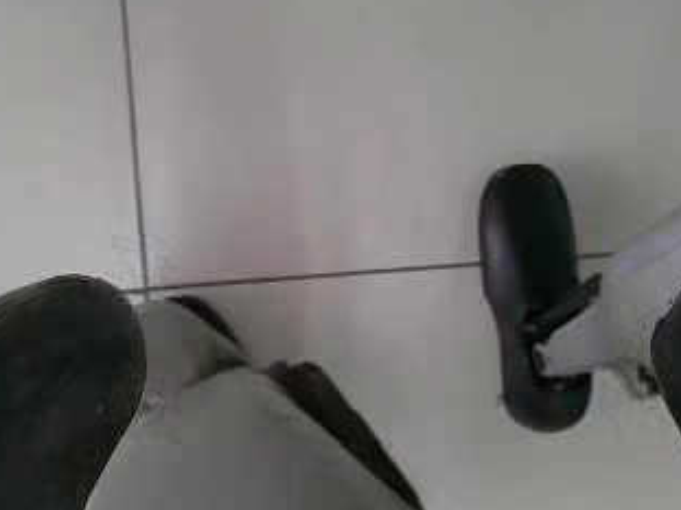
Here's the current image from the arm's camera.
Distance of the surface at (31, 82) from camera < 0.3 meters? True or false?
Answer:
false
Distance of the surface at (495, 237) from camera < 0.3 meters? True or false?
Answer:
false
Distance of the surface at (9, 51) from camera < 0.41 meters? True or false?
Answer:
false
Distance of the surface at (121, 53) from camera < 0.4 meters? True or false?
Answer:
false
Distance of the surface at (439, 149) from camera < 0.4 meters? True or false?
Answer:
false
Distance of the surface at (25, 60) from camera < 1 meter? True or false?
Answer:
true
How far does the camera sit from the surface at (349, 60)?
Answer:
0.630 meters
